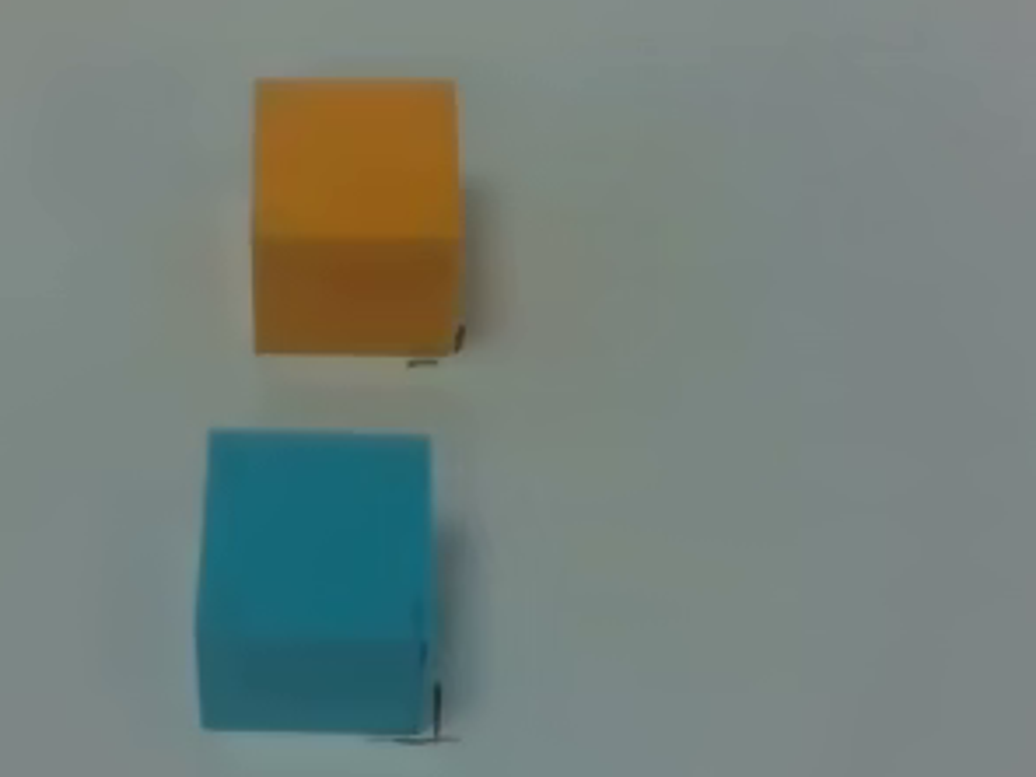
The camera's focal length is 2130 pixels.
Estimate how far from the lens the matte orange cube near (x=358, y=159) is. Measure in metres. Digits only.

0.417

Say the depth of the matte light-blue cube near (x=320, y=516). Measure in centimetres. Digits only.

37.3

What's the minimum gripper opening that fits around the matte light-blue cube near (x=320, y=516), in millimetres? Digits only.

40

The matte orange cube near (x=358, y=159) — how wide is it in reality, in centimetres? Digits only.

3.9

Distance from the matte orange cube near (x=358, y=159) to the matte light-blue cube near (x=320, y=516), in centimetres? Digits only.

8.2

